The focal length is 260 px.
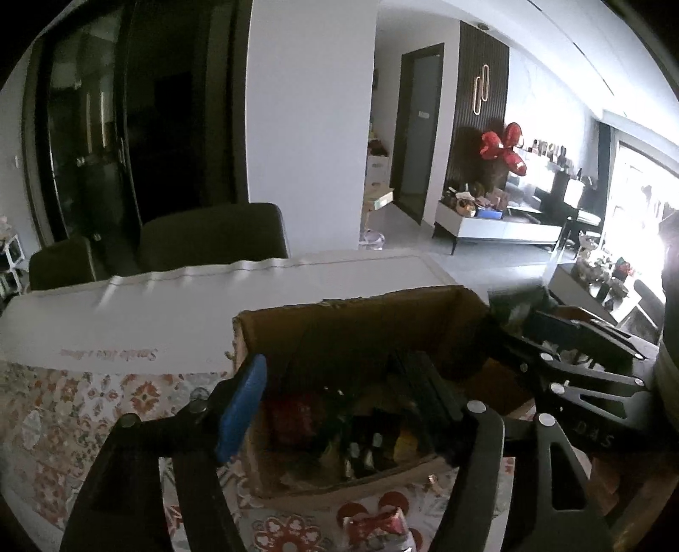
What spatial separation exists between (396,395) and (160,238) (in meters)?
0.588

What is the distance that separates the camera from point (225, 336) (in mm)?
378

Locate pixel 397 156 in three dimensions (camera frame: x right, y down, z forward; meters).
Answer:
(0.802, -1.719, 3.030)

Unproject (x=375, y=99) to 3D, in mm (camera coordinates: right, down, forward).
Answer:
(588, -2818, 3114)

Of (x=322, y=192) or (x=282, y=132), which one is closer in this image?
(x=282, y=132)

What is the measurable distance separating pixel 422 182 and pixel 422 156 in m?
0.307

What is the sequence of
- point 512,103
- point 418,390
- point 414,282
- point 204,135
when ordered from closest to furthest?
point 418,390
point 414,282
point 204,135
point 512,103

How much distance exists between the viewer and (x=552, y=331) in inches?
5.13

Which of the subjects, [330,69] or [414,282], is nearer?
[414,282]

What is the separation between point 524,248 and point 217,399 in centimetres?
335.8

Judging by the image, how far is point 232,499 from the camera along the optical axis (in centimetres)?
18.9

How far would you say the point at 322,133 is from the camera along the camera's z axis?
1077mm

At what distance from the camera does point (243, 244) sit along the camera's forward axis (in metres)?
0.567

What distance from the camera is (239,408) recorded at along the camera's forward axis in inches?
3.22

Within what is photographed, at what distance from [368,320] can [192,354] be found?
27.5cm

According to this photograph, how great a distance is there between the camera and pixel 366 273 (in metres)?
0.545

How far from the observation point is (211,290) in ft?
1.541

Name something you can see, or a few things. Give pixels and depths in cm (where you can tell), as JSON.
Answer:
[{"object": "red wrapped sweet", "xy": [374, 525]}, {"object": "flowered tablecloth", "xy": [85, 408]}, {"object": "open cardboard box", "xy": [361, 323], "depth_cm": 24.0}]
